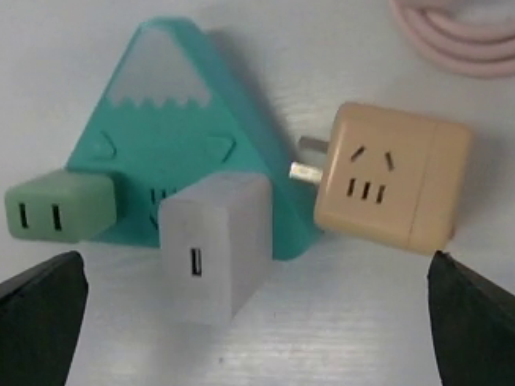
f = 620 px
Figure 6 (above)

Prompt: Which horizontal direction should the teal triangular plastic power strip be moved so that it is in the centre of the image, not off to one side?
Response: Right

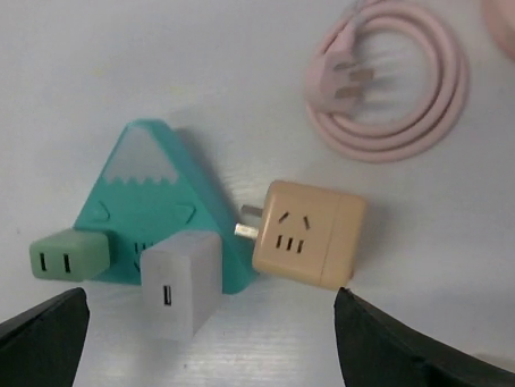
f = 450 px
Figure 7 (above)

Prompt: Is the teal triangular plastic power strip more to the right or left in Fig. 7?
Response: Left

